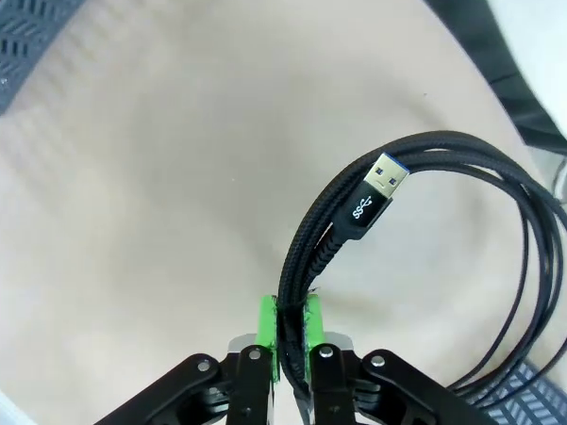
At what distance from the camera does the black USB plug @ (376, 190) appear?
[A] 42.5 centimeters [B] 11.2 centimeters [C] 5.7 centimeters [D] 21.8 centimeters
[B]
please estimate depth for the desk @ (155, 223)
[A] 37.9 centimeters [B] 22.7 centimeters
[B]
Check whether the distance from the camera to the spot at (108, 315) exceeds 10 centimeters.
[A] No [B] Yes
[B]
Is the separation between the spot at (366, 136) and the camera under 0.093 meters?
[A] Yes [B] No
[B]
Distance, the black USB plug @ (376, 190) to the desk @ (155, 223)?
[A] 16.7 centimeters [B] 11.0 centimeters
[A]
